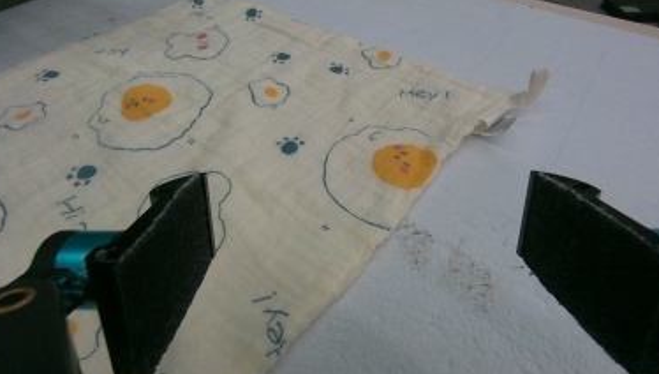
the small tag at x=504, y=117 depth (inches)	9.5
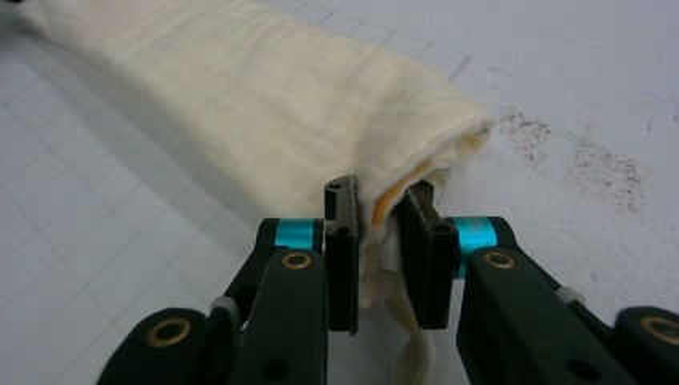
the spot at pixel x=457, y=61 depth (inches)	6.1
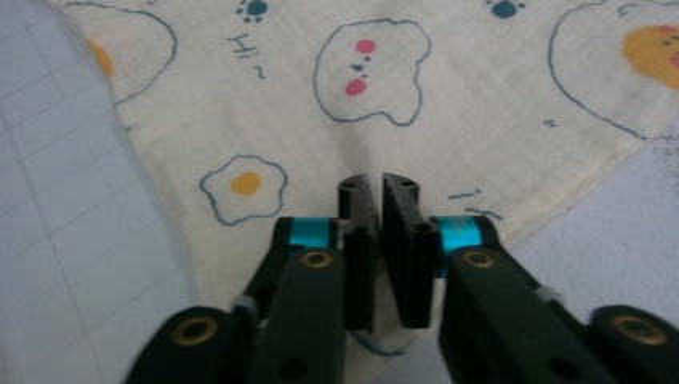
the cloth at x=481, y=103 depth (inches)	5.2
